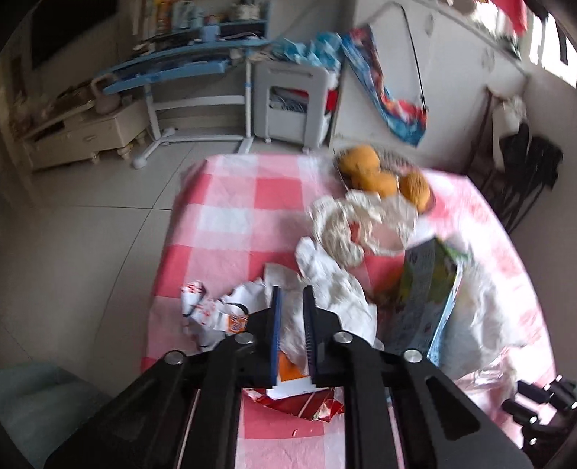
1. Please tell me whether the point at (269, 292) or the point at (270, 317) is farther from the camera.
The point at (269, 292)
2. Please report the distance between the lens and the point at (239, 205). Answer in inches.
9.8 inches
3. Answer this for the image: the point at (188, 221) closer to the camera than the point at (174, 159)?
Yes
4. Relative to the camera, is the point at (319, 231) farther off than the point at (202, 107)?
No
